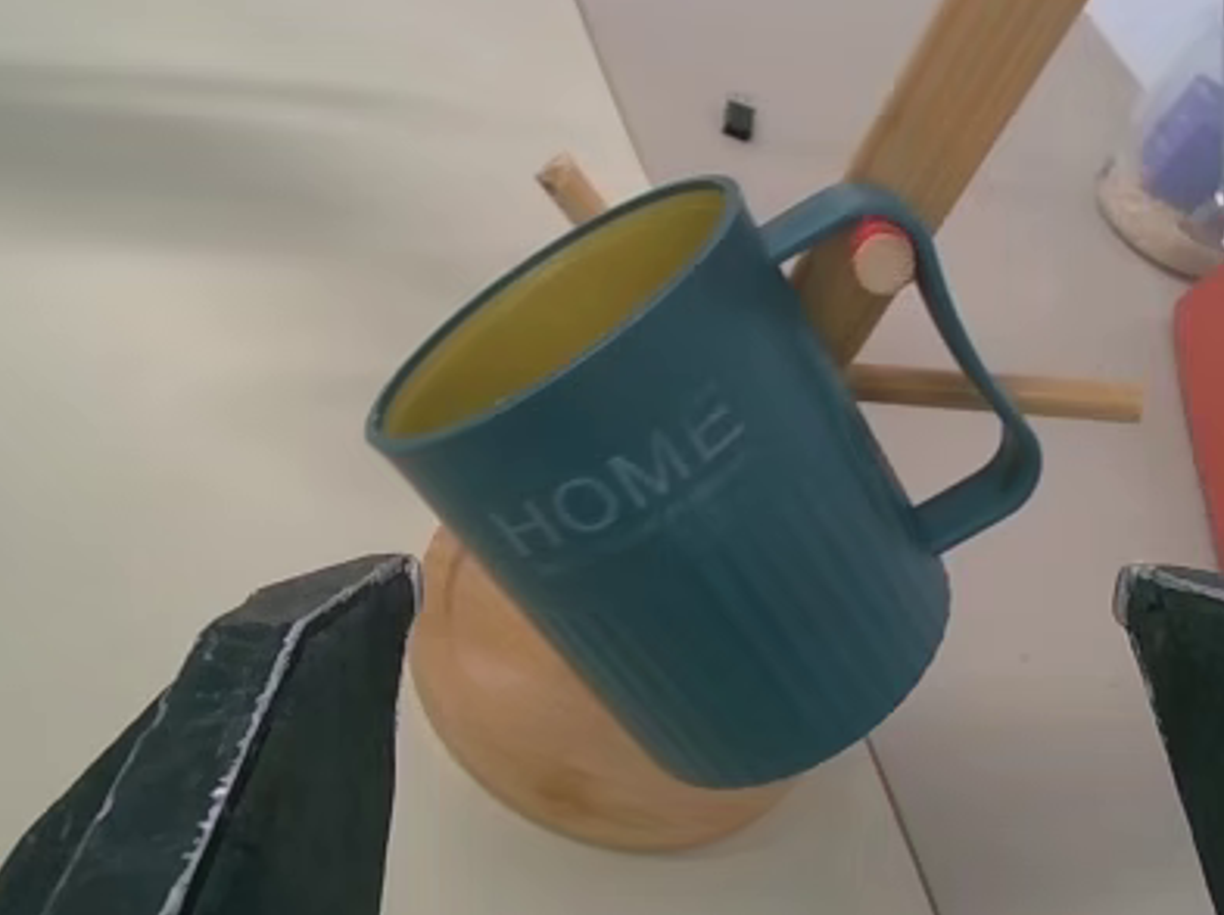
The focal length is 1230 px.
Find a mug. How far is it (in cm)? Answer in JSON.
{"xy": [627, 424], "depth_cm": 19.5}
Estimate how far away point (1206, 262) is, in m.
0.619
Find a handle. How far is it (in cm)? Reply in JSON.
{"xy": [995, 493], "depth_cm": 24.5}
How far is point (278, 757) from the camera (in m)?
0.068
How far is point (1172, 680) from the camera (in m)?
0.096
